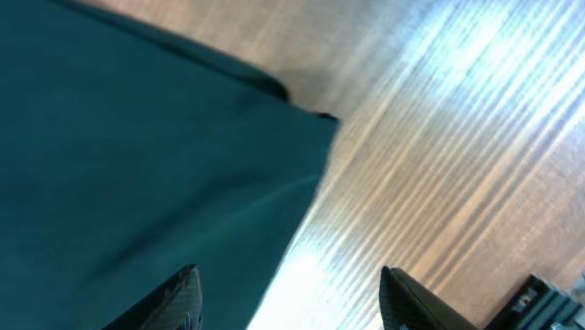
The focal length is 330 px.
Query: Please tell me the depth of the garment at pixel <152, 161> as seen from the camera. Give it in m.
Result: 0.19 m
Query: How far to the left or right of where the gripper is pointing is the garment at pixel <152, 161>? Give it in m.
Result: 0.08 m left
